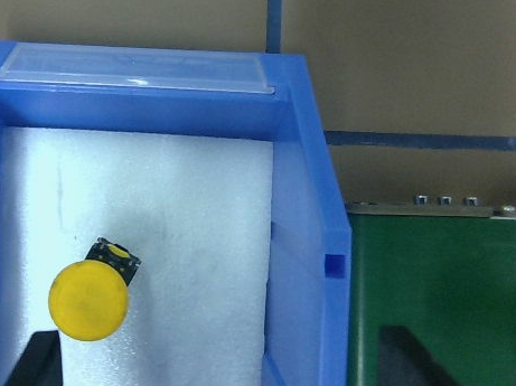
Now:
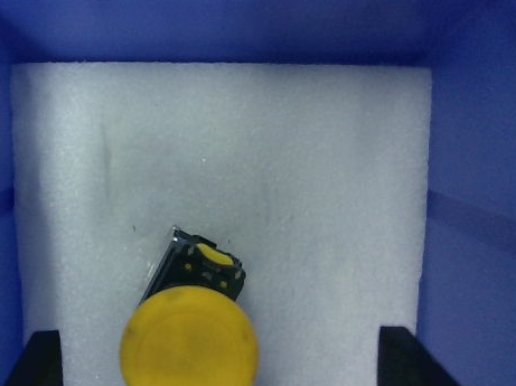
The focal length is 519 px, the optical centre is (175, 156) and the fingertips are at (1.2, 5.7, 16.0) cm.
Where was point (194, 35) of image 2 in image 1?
[117, 115]
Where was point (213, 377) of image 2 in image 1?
[99, 312]
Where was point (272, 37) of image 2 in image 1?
[165, 119]
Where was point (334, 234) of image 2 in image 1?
[208, 248]
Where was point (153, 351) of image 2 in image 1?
[66, 296]
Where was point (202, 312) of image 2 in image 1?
[95, 274]
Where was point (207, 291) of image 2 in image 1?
[100, 263]
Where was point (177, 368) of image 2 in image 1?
[79, 306]
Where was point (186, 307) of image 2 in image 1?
[87, 270]
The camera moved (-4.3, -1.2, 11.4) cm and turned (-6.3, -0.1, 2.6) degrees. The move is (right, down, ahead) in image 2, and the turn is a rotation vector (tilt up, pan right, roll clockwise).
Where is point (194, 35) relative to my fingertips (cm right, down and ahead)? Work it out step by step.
In image 1: (117, 115)
Lens distortion: small
Corrected for the turn = (117, 115) rotated by (6.3, 0.1, -2.6) degrees = (114, 60)
Disparity in x = 114 − 194 = -80 px
Pixels from centre = 114 − 175 = -61 px
Depth = (focal length × move right − pixels from centre × move ahead) ÷ disparity = (519 × (-4.3) − (-61) × 11.4) ÷ (-80) = (-2231.7 − (-695.4)) ÷ (-80) = -1536.3 ÷ (-80) = 19.2 cm
Right of the camera = (x − centre x) × depth ÷ focal length = (194 − 175) × 19.2 ÷ 519 = 0.7 cm
Down from the camera = (y − centre y) × depth ÷ focal length = (35 − 156) × 19.2 ÷ 519 = -4.5 cm
Offset = (right, down, depth) − fingertips = (0.7, -4.5, 19.2) − (1.2, 5.7, 16.0) = (-0.5, -10.2, 3.2) cm
Between the fingers? no
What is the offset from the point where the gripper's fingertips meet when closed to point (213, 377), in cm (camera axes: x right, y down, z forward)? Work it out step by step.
In image 1: (99, 312)
Lens distortion: small
Corrected for the turn = (99, 312) rotated by (6.3, 0.1, -2.6) degrees = (108, 255)
Disparity in y = 255 − 377 = -122 px
Pixels from centre = 255 − 156 = 99 px
Depth = (focal length × move down − pixels from centre × move ahead) ÷ disparity = (519 × (-1.2) − 99 × 11.4) ÷ (-122) = (-622.8 − 1128.6) ÷ (-122) = -1751.4 ÷ (-122) = 14.4 cm
Right of the camera = (x − centre x) × depth ÷ focal length = (213 − 175) × 14.4 ÷ 519 = 1.1 cm
Down from the camera = (y − centre y) × depth ÷ focal length = (377 − 156) × 14.4 ÷ 519 = 6.1 cm
Offset = (right, down, depth) − fingertips = (1.1, 6.1, 14.4) − (1.2, 5.7, 16.0) = (-0.1, 0.4, -1.6) cm
Between the fingers? yes
